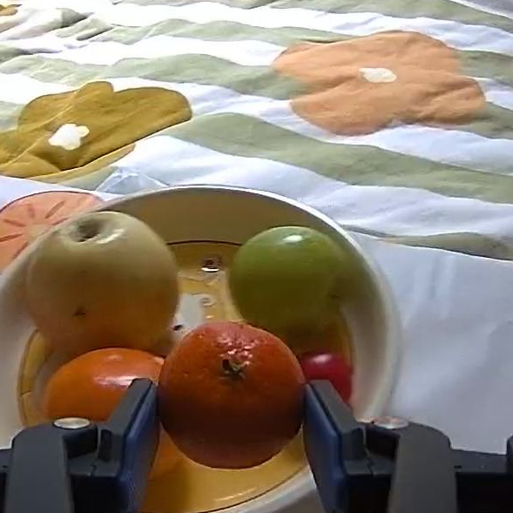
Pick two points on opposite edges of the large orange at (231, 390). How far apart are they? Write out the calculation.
Real size ~ 3.2 cm
Edges: (231, 321), (231, 468)
Size in pixels = 468 - 321 = 147 px
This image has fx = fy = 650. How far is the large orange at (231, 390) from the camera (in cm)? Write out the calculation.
Depth = focal length * real size / size in pixels = 650 * 3.2 / 147 = 14.1 cm
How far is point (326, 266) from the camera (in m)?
0.283
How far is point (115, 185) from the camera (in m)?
0.559
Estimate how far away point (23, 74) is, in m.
0.970
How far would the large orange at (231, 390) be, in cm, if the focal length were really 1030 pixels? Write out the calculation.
Depth = focal length * real size / size in pixels = 1030 * 3.2 / 147 = 22.4 cm
